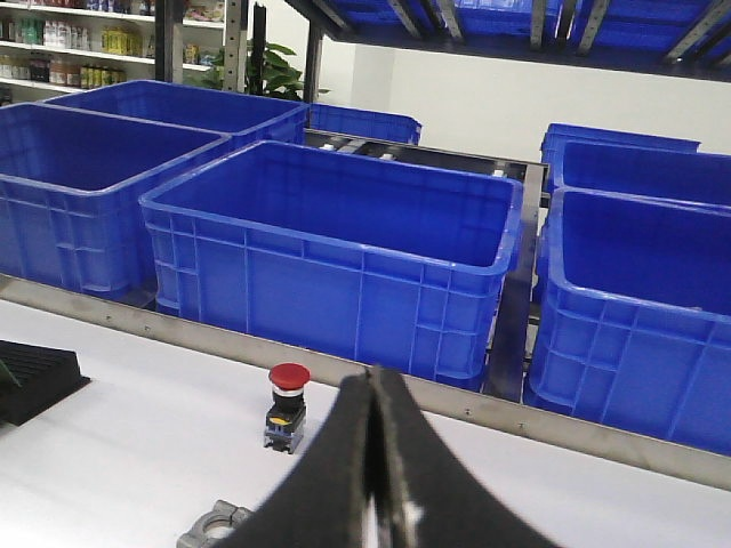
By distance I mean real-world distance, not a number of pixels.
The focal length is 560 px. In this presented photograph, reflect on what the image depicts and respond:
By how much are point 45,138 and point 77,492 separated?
0.793m

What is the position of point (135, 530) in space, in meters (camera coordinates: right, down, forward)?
(-0.174, 0.207, 0.436)

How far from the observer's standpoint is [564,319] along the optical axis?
553 mm

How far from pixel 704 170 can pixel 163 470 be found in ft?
3.384

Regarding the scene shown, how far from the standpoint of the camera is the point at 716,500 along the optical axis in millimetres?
540

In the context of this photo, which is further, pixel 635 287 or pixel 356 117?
pixel 356 117

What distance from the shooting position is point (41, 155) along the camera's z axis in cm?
105.5

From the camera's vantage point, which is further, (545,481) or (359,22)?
(359,22)

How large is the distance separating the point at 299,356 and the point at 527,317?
313 mm

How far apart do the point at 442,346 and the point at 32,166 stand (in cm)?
87.1

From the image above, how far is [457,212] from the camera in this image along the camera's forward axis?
860mm

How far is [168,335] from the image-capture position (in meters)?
0.712

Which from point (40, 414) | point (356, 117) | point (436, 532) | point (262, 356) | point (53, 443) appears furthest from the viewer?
point (356, 117)

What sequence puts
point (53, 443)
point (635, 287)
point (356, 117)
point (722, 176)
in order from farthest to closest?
point (356, 117) > point (722, 176) > point (635, 287) > point (53, 443)

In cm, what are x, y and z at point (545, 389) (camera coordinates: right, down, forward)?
(19.4, 13.6, 59.8)

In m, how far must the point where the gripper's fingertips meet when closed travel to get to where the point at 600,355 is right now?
0.502

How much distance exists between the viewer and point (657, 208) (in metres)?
0.776

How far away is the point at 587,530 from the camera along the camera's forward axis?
1.598 ft

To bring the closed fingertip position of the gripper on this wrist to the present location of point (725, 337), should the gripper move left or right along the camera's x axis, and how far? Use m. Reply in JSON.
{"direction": "right", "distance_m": 0.323}

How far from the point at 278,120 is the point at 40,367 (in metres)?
0.655

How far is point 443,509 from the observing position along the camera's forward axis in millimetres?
68

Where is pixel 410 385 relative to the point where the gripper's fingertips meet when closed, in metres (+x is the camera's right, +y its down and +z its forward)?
(0.051, 0.107, 0.514)

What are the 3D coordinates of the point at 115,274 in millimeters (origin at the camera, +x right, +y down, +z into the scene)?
(-319, 18, 733)

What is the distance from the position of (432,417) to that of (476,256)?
0.327 m

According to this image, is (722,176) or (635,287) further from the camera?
(722,176)

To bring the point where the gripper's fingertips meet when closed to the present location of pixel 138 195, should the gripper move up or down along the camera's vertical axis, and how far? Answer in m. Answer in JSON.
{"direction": "up", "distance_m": 0.116}

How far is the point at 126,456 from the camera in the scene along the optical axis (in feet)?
1.681
